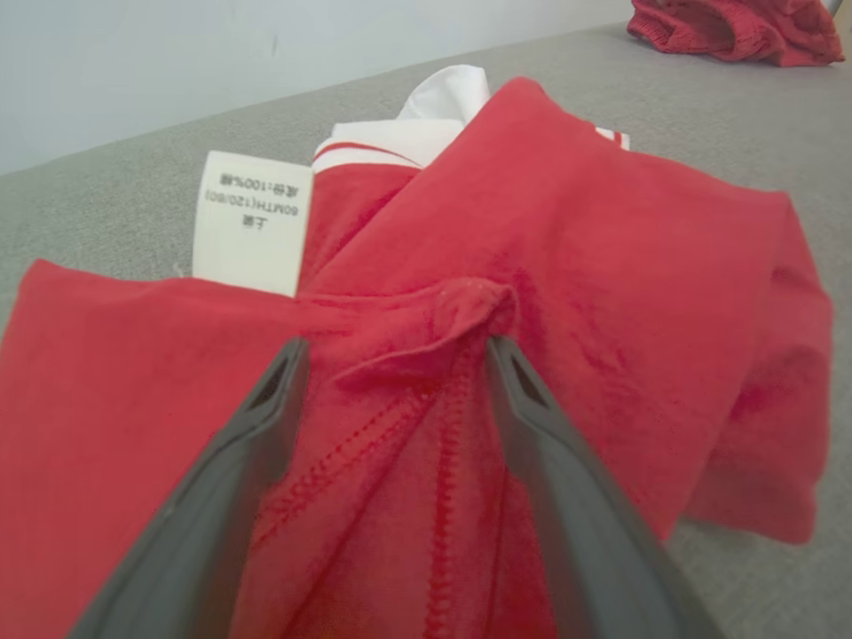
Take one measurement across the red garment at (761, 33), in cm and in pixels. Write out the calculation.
True size ~ 16.3 cm
Opposite edges: (630, 33), (836, 33)
Size in pixels = 836 - 630 = 206 px
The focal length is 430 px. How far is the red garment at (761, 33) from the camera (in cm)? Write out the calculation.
Depth = focal length * true size / size in pixels = 430 * 16.3 / 206 = 34.0 cm
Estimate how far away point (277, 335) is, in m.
0.121
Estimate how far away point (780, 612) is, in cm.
11.6
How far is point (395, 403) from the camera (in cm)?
10.9
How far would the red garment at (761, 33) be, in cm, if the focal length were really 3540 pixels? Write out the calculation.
Depth = focal length * true size / size in pixels = 3540 * 16.3 / 206 = 280.1 cm
